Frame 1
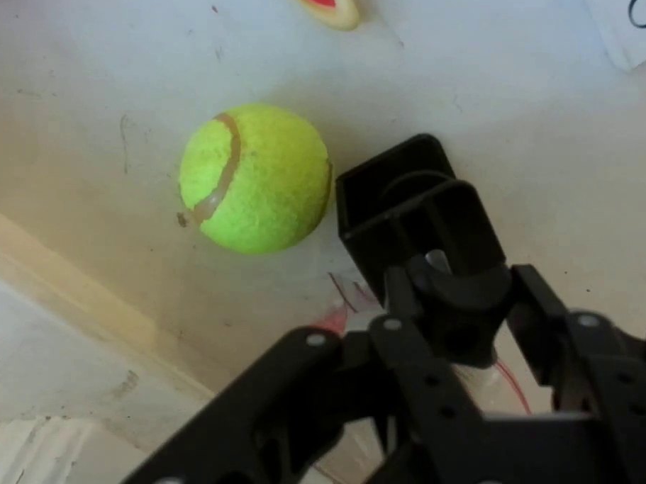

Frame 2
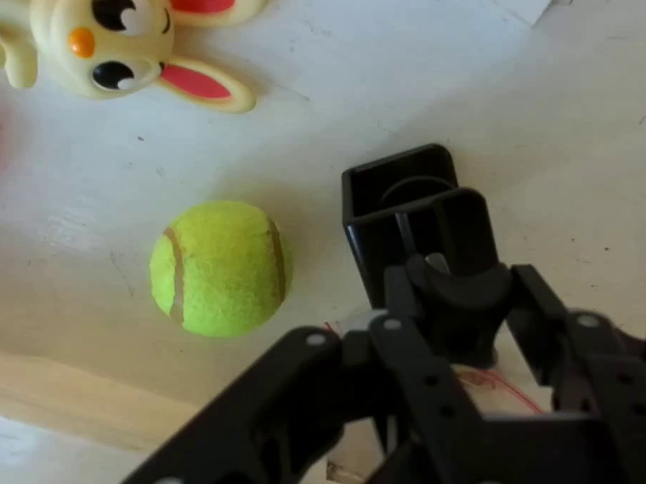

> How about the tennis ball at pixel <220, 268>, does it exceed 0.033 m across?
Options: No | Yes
Yes
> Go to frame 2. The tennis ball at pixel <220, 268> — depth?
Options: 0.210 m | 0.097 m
0.210 m
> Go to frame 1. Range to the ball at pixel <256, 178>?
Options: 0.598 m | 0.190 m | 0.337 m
0.190 m
